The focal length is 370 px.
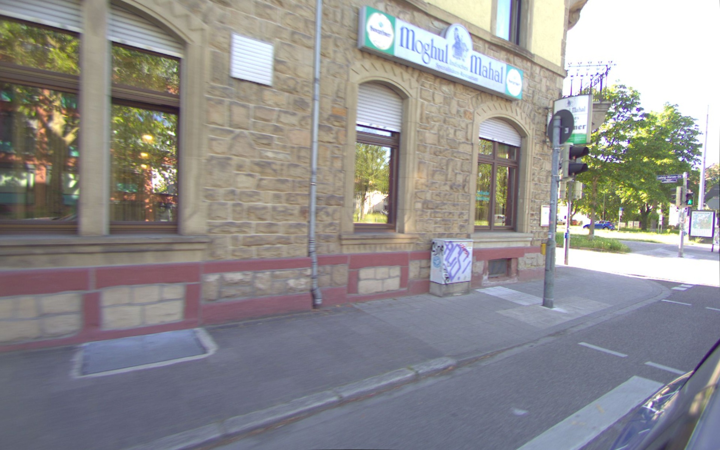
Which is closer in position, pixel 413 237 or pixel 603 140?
pixel 413 237

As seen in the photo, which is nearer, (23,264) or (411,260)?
(23,264)

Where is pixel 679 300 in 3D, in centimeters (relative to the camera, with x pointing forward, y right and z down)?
(730, 636, 151)

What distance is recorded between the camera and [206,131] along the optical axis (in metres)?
4.55

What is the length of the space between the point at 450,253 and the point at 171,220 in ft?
15.1

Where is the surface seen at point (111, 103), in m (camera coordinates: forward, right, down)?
(4.56, -2.99, -1.38)

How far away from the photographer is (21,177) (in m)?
4.13

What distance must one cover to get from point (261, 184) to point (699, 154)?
1886 inches

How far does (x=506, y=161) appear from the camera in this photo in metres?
8.59

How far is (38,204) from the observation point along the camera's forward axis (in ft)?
13.8

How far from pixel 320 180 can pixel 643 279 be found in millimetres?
9404

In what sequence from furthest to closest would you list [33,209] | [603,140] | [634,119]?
[603,140], [634,119], [33,209]

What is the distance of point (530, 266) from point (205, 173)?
7575 millimetres

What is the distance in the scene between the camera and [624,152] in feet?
67.3

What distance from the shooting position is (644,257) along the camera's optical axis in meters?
15.2

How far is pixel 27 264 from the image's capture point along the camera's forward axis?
12.1 feet

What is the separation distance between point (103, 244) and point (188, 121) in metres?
1.63

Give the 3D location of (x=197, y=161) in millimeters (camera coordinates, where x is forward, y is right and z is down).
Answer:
(4546, -1921, -699)

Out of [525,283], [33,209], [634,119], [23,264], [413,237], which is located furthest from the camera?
[634,119]

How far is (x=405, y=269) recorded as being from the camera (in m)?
6.65

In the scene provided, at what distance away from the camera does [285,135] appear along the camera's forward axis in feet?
17.0

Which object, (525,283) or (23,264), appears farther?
(525,283)

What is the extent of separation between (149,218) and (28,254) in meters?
1.19
